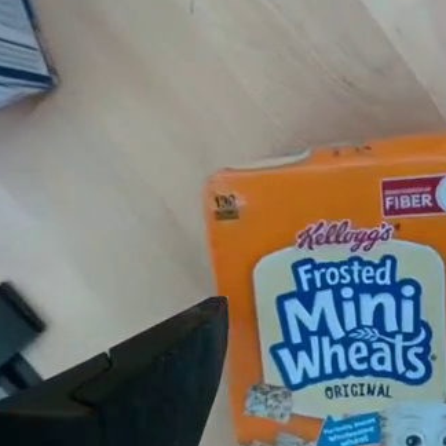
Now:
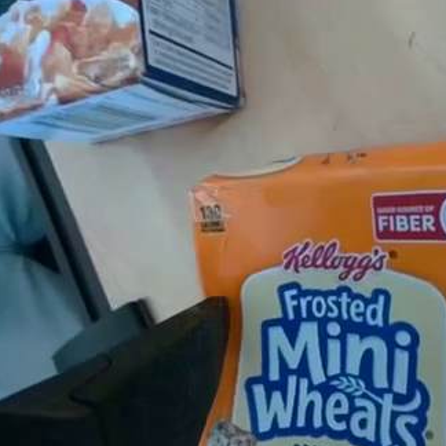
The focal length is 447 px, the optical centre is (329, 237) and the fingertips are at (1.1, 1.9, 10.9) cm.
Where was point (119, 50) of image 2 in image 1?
out of view
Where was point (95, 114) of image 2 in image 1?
out of view
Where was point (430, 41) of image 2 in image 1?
[208, 8]
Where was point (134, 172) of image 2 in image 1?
out of view
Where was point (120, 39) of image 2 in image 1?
out of view
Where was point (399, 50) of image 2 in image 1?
[185, 18]
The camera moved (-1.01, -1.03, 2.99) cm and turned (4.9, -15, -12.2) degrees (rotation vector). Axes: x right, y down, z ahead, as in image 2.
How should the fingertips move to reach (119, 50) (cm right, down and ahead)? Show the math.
Same point in image 1: out of view, so can't triangulate
Depth by eye ≈ 10.5 cm
Right of the camera = (x - centre x) * depth / focal length = (119 - 329) * 10.5 / 447 = -4.9 cm
Down from the camera = (y - centre y) * depth / focal length = (50 - 237) * 10.5 / 447 = -4.4 cm
Offset = (right, down, depth) - fingertips = (-4.9, -4.4, 10.5) - (1.1, 1.9, 10.9) = (-6.0, -6.3, -0.4) cm
Between the fingers? no
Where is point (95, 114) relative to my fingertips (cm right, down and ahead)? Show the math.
Same point in image 1: out of view, so can't triangulate
Depth by eye ≈ 12.6 cm
Right of the camera = (x - centre x) * depth / focal length = (95 - 329) * 12.6 / 447 = -6.6 cm
Down from the camera = (y - centre y) * depth / focal length = (114 - 237) * 12.6 / 447 = -3.5 cm
Offset = (right, down, depth) - fingertips = (-6.6, -3.5, 12.6) - (1.1, 1.9, 10.9) = (-7.7, -5.4, 1.7) cm
Between the fingers? no
